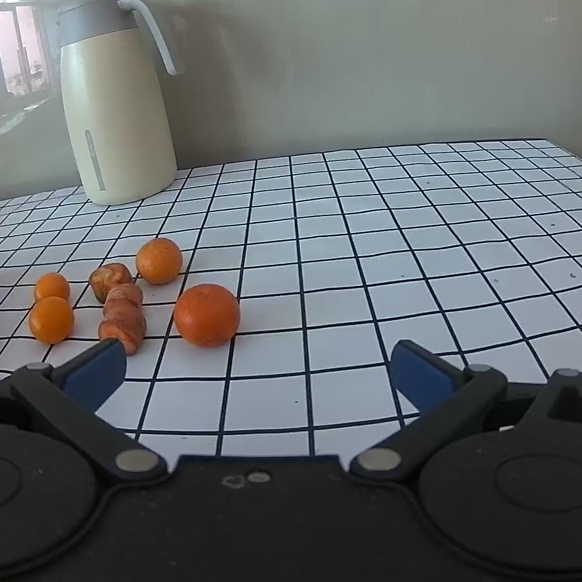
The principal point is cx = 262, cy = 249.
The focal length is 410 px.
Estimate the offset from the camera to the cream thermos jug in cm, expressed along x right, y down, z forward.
(-17.4, -17.5, 43.8)

